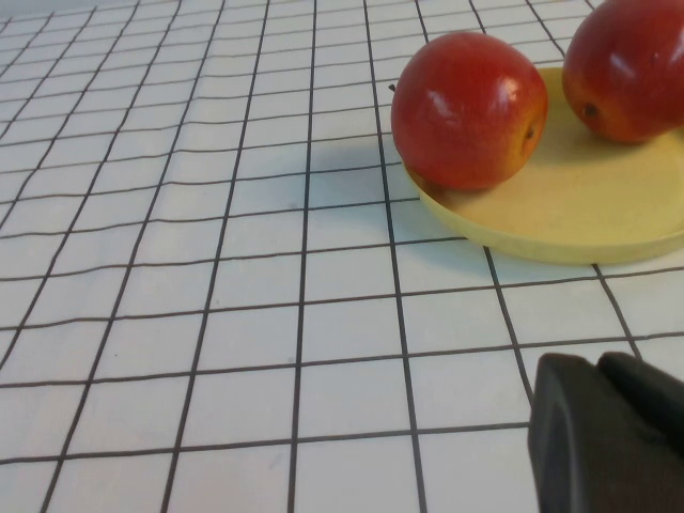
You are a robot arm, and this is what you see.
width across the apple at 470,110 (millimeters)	80
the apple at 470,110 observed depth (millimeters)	320
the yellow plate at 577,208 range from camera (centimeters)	34.7
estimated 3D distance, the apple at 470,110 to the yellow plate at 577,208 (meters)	0.082
